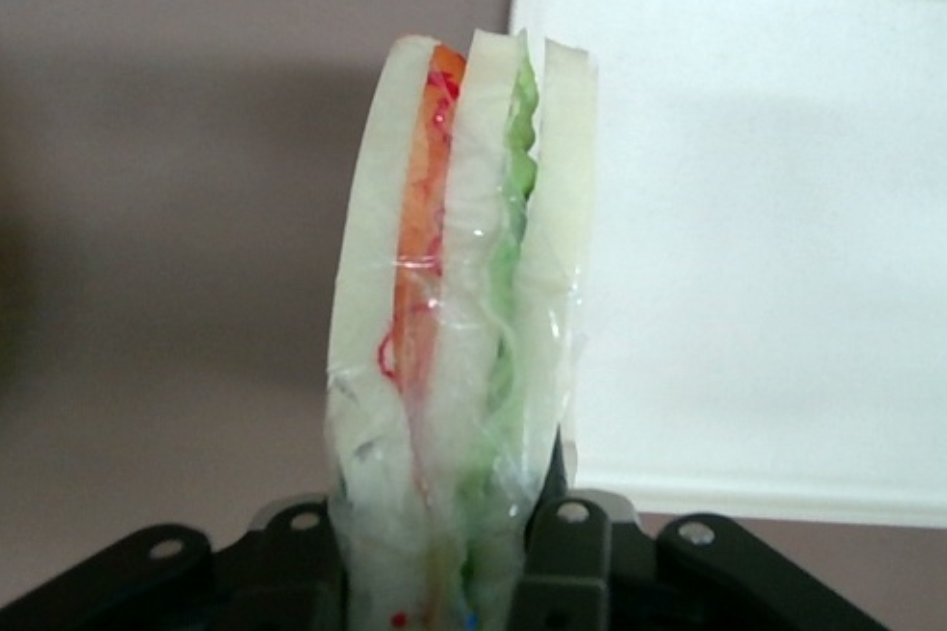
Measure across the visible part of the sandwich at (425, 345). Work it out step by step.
Physical size ≈ 3.8 cm
Edge pixels: (330, 334), (571, 363)
Apparent size = √((571 − 330)² + (363 − 334)²) = 243 px
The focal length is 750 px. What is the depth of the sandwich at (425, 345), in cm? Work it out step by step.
Distance from the camera = focal length × physical size ÷ apparent size = 750 × 3.8 ÷ 243 = 11.7 cm
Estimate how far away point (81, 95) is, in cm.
31.7
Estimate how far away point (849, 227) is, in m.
0.350
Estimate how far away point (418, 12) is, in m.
0.316
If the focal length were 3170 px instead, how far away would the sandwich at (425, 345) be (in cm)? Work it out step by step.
Distance from the camera = focal length × physical size ÷ apparent size = 3170 × 3.8 ÷ 243 = 49.6 cm
